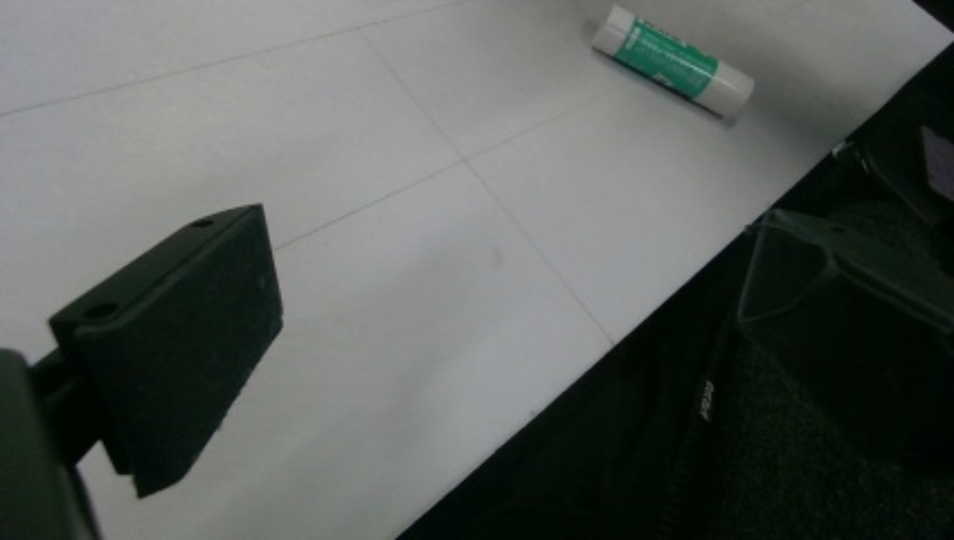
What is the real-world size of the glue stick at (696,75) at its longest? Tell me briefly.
3.8 inches end to end.
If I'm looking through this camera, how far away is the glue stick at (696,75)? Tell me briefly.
Maybe 11.1 inches.
